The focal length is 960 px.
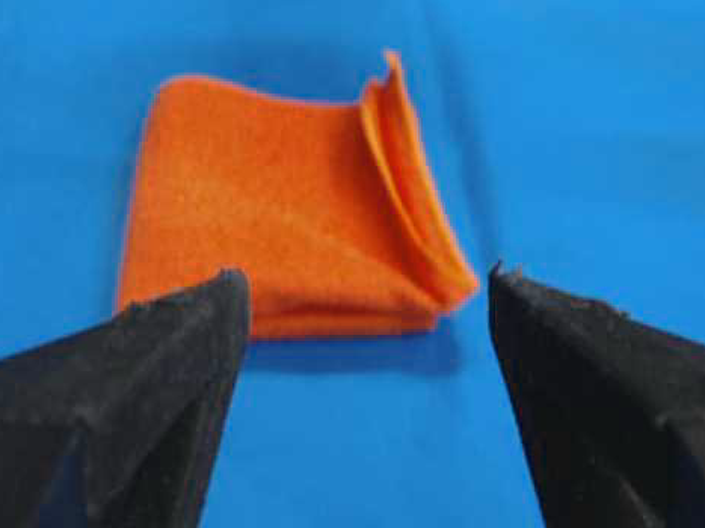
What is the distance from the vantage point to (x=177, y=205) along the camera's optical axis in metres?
0.425

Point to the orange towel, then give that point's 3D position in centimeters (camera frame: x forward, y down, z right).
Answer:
[280, 210], at (44.1, -2.5, -3.3)

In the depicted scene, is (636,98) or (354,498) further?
(636,98)

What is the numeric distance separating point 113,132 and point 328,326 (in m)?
0.168

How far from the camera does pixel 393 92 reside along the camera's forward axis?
1.471 ft

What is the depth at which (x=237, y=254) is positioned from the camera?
409 mm

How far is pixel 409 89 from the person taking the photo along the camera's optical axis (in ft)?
1.709

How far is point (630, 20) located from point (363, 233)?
25.7 cm

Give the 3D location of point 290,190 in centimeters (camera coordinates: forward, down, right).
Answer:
(45.4, -3.5, -2.9)

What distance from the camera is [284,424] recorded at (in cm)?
38.1

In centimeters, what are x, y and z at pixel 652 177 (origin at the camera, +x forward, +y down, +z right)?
(48.5, -4.4, 15.1)

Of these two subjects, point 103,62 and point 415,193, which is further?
point 103,62

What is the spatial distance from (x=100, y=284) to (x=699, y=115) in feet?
1.069

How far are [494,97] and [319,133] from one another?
104 millimetres

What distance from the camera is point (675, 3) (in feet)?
1.926

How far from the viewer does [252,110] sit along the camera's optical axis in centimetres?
48.7

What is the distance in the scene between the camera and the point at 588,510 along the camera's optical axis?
123 mm
